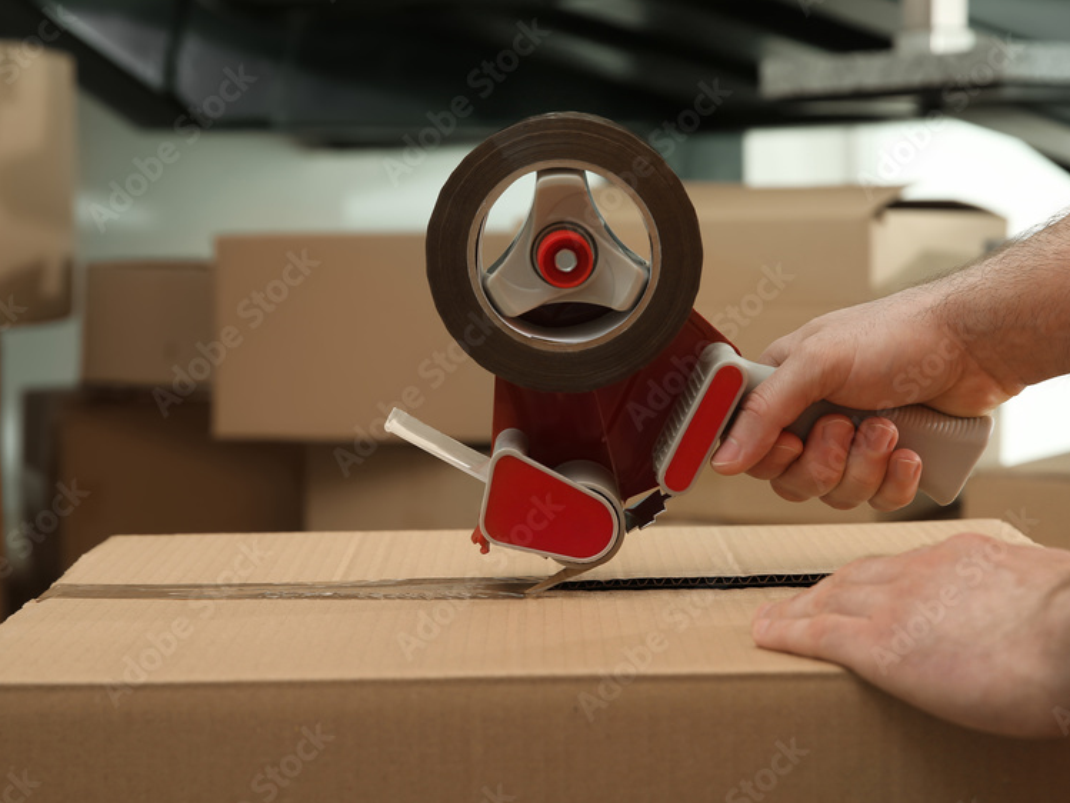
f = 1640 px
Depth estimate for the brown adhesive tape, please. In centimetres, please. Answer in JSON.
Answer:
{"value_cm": 64.4}
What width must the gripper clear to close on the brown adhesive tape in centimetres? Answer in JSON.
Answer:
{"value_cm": 10.8}
